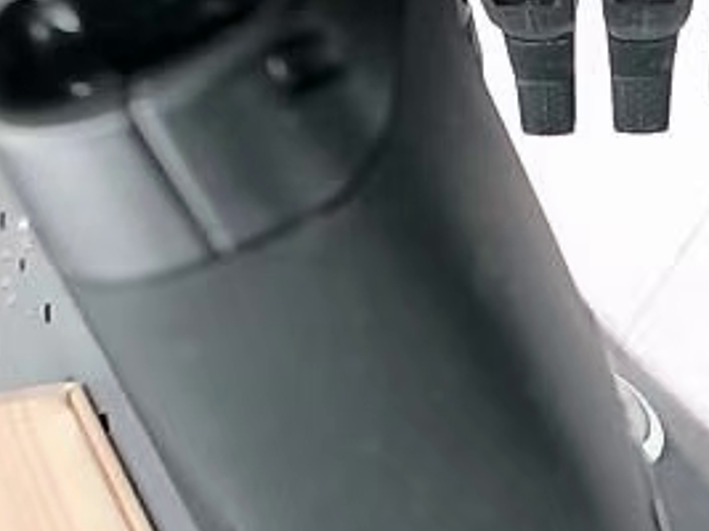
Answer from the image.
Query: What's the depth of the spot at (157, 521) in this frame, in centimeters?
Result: About 45.7 cm.
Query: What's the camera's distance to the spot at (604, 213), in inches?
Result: About 27.2 in.
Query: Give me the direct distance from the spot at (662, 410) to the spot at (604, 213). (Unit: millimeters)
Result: About 181 mm.
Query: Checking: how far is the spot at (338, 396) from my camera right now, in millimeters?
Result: About 65 mm.
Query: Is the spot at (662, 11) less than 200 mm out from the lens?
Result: Yes.
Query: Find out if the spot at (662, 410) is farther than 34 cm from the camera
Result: Yes.
